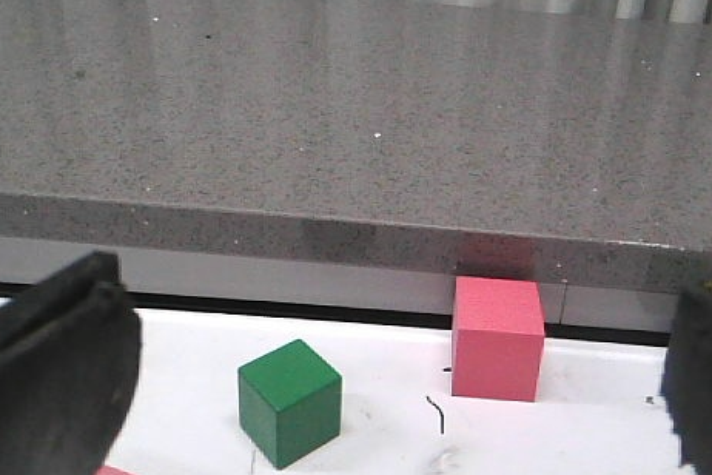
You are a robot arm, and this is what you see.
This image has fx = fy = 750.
A person facing toward the camera: which side of the green cube located at column 288, row 400 is the pink cube located at column 497, row 338 on for them, right or left? Return JSON.
Answer:
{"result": "left"}
With a horizontal ruler's zero at the left edge of the photo, which has the larger reading, the pink cube located at column 497, row 338 or the green cube located at column 288, row 400? Return JSON.
Answer:
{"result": "the pink cube"}
